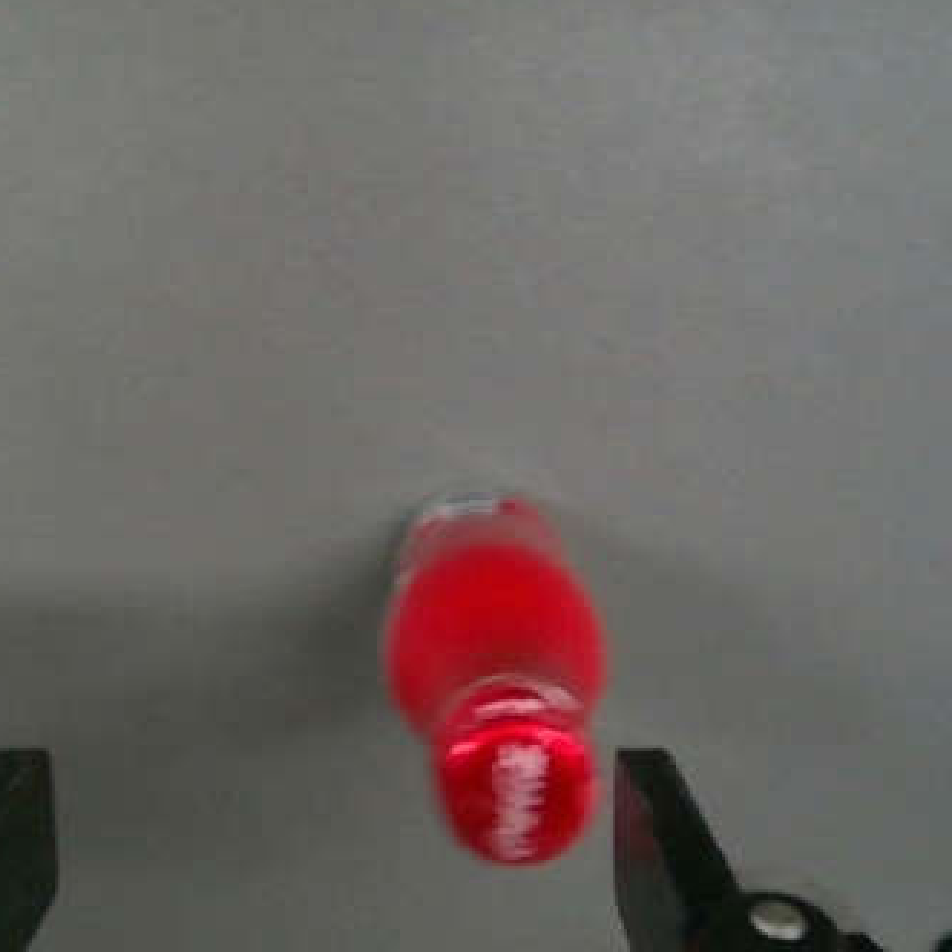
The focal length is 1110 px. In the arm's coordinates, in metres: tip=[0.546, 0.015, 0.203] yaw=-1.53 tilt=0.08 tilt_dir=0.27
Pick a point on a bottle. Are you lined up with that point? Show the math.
Bottle: at (496, 645)
Spot straight below the gripper: (377, 532)
Error right in the image ≈ 0.029 m
Error up in the image ≈ 0.001 m
Image right, in the arm's axes = (cos(yaw), sin(yaw)) = (cos(-1.53), sin(-1.53)) = (0.041, -0.999)
Image up, in the arm's axes = (-sin(yaw), cos(yaw)) = (0.999, 0.041)
Move = error right × image right + error up × image up = 0.029 × (0.041, -0.999) + 0.001 × (0.999, 0.041) = (0.002, -0.029) m
Goal = tip + move = (0.546, 0.015) + (0.002, -0.029) = (0.548, -0.014) m
Length of the move = √(0.002² + (-0.029)²) = 0.029 m
Lined up (within 0.02 m)? 0.029 ≥ 0.02, so no
